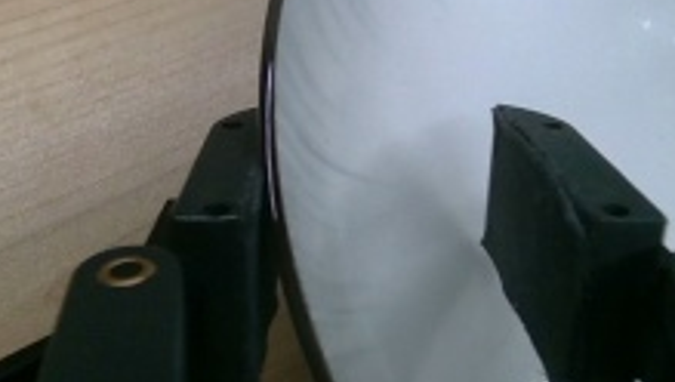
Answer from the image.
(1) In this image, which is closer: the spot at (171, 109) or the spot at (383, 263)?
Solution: the spot at (383, 263)
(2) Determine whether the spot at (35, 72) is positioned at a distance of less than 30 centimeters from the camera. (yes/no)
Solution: yes
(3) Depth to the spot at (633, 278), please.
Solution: 7.4 centimeters
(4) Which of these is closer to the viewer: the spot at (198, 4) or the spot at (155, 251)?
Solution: the spot at (155, 251)
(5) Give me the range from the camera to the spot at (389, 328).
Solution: 10.0 centimeters
